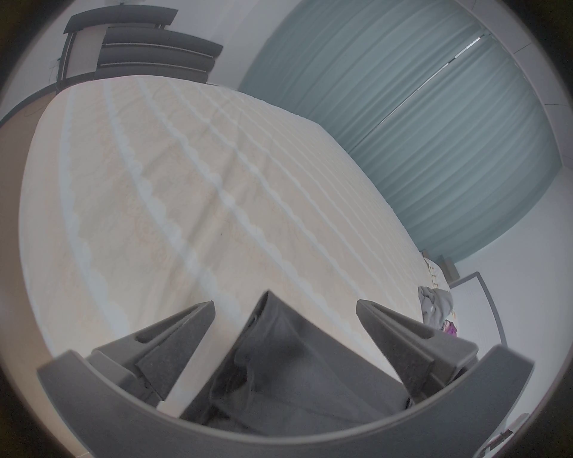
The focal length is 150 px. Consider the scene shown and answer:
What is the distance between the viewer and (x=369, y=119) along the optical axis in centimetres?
110.5

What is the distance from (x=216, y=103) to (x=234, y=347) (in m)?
0.456

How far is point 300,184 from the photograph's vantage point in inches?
11.69

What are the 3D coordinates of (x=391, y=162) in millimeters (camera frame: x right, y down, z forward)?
(968, -612, 1178)

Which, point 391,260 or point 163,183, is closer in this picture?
point 163,183

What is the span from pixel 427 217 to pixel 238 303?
5.915 feet

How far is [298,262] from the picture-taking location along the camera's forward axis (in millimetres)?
193

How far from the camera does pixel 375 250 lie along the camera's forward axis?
1.204ft

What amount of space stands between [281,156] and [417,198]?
1.535 m

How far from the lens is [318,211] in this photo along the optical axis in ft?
0.933

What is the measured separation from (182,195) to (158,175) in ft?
0.126

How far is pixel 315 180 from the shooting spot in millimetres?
351

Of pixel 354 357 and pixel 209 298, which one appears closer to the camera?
pixel 209 298

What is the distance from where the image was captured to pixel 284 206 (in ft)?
0.763

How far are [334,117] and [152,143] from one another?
1.593 meters

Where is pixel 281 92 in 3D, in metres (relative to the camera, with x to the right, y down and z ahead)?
(-0.045, -1.488, 1.341)

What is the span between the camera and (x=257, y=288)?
144 mm

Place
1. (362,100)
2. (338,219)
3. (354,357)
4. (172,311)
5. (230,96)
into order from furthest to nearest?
(362,100) > (230,96) > (338,219) > (354,357) > (172,311)

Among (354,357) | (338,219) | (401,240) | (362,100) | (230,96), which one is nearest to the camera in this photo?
(354,357)

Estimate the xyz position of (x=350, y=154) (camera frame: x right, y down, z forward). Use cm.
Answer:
(62.6, -71.9, 133.0)

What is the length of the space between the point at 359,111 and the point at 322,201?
1.417m

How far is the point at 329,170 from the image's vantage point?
46.9 cm

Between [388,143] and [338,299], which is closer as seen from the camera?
[338,299]
